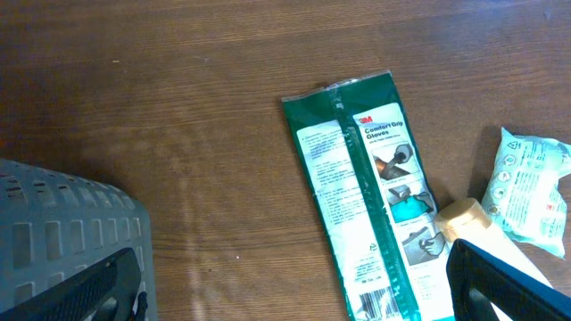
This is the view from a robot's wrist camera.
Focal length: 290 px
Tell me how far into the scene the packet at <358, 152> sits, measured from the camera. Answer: The camera is 33.9 centimetres from the packet at <358, 152>.
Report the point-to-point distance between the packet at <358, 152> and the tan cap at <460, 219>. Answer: That's roughly 12.6 centimetres.
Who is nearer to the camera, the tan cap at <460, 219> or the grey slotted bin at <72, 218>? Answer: The grey slotted bin, I think.
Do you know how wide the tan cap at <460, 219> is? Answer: Roughly 4.5 centimetres.
